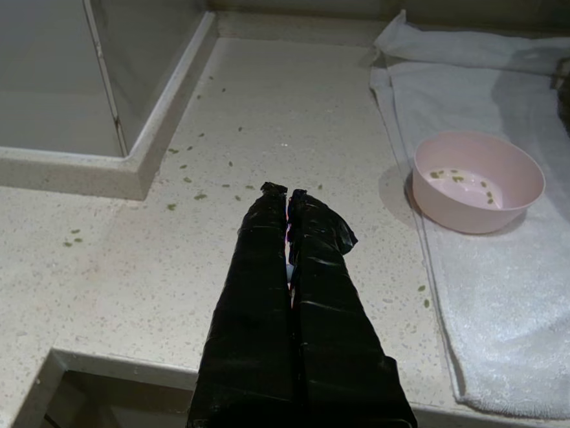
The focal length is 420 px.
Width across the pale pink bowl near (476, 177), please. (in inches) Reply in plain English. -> Approximately 4.8 inches.
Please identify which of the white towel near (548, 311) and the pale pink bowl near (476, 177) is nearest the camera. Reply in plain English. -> Should be the white towel.
